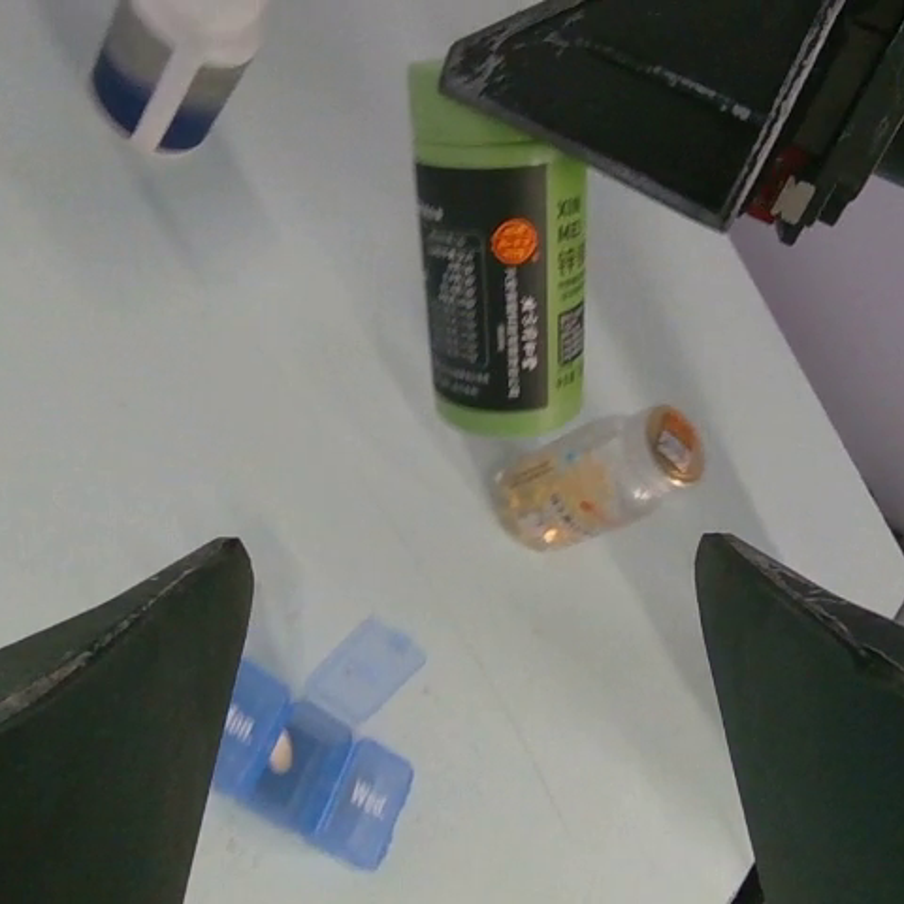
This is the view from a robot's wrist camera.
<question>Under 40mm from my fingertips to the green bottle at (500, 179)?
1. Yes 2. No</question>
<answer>2</answer>
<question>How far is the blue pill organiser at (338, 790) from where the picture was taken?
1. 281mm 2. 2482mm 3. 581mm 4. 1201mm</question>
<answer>1</answer>
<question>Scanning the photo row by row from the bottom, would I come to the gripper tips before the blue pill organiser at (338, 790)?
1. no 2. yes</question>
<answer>1</answer>
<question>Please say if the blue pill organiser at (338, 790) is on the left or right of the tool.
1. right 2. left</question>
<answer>2</answer>
